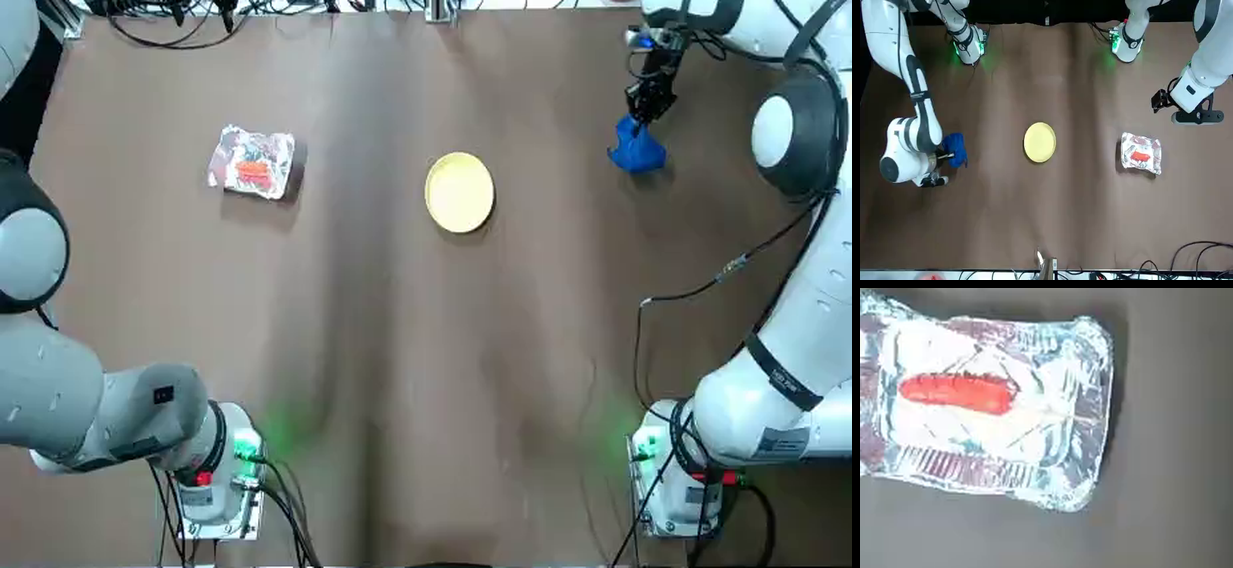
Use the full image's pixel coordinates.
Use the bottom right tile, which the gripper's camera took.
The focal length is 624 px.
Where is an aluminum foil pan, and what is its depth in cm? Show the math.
Position in the image: (863, 332)
Edge pixels: (962, 493), (982, 318)
Size in the image = √((982 - 962)² + (493 - 318)²) = 176 px
True size ≈ 14.6 cm
Distance from the camera = focal length × true size / size in the image = 624 × 14.6 / 176 = 51.8 cm
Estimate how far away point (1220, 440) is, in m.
0.538
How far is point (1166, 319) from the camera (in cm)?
52.2
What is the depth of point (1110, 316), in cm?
52.7
